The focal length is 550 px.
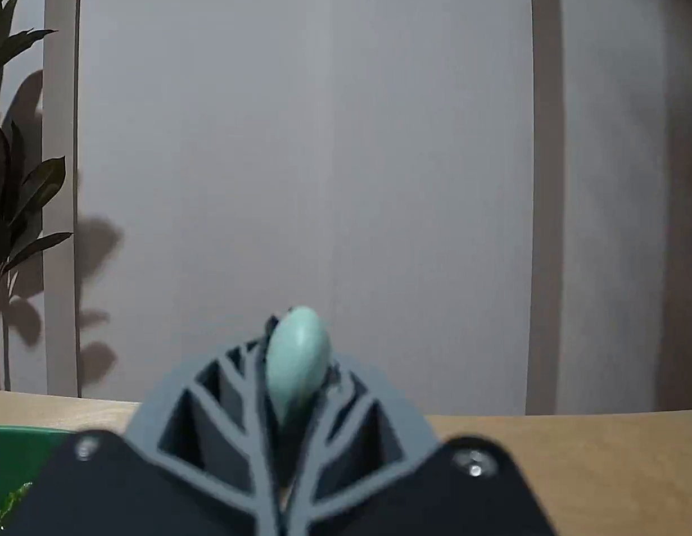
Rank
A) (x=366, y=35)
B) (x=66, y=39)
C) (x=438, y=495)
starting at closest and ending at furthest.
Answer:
(x=438, y=495) < (x=366, y=35) < (x=66, y=39)

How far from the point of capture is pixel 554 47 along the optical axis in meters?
1.529

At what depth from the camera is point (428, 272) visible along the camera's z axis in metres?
1.427

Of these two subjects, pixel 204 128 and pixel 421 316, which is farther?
pixel 204 128

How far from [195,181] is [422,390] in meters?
0.859

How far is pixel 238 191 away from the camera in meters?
1.571

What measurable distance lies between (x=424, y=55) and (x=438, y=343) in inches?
28.92

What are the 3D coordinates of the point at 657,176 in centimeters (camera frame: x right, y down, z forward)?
(91.2, -25.1, 158.4)

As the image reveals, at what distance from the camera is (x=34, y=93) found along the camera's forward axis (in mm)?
1323

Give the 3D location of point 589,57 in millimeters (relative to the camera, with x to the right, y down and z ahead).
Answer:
(714, -593, 1534)

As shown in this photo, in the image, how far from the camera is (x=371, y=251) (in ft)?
4.652

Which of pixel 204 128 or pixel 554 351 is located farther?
pixel 554 351

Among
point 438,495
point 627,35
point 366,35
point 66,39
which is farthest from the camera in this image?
point 627,35

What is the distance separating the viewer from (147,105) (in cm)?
153.0

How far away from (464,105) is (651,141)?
62.7 centimetres

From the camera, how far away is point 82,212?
157.7 cm

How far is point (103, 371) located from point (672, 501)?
162.3 cm

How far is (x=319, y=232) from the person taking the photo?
1589 millimetres

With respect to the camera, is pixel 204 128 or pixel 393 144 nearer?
pixel 393 144

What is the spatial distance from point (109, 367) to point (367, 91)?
1.131 metres

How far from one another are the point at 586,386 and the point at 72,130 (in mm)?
1703

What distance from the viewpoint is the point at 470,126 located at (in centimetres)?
137.2

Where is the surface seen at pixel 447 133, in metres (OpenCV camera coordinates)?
(0.263, -0.332, 1.374)
